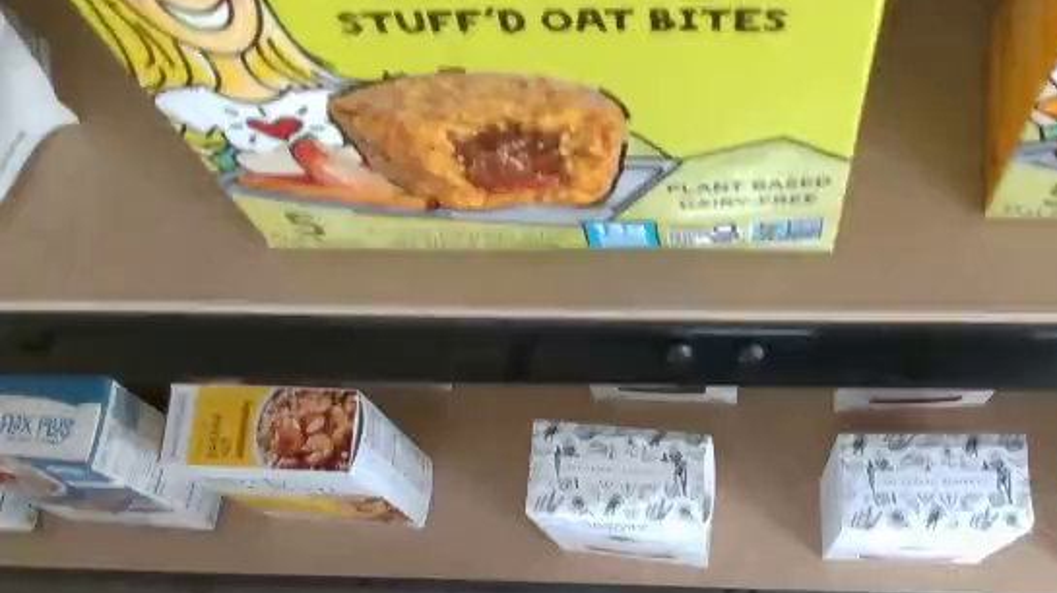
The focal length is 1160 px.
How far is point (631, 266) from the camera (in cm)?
31.4
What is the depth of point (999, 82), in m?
0.292
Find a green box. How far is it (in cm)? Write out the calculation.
Pixel: (526, 121)
Opposite edges: (167, 117), (858, 117)
Size in the image = 858 - 167 = 691 px
Actual size ≈ 15.2 cm
Depth = focal length * actual size / size in the image = 1160 * 15.2 / 691 = 25.5 cm
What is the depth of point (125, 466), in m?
0.841
